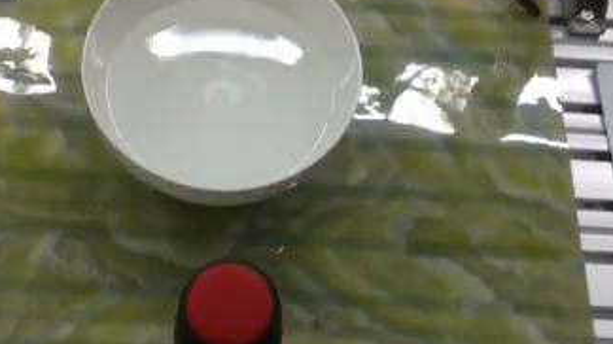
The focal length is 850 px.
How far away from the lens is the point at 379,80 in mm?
658

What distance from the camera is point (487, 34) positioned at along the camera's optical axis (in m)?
0.690

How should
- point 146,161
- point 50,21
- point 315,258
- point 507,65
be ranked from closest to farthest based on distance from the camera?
point 146,161, point 315,258, point 50,21, point 507,65

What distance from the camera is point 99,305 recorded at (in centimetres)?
55.6

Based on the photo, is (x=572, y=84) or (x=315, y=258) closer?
(x=315, y=258)

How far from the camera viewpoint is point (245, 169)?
578 millimetres

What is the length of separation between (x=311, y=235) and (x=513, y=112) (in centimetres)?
19.0

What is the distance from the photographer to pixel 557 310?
23.73 inches

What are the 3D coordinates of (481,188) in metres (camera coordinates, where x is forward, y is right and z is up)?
(0.633, 0.126, -0.011)

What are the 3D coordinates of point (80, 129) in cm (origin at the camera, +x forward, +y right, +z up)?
(60.4, -16.3, 3.0)

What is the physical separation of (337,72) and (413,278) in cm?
15.1

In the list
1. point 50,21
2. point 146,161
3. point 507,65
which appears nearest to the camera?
point 146,161

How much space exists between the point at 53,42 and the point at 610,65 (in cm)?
43.4

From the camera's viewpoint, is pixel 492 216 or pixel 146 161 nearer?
pixel 146 161

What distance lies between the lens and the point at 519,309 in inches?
23.59

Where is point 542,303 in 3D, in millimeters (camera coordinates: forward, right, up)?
(603, 160, -89)

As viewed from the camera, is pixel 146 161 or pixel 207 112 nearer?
pixel 146 161

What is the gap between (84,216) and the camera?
1.898ft

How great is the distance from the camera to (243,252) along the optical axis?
23.05 inches

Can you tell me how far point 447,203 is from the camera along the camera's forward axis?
2.045 ft

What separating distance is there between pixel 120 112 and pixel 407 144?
21.3 cm

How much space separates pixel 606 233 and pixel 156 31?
353mm

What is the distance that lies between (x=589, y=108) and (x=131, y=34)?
0.353 m
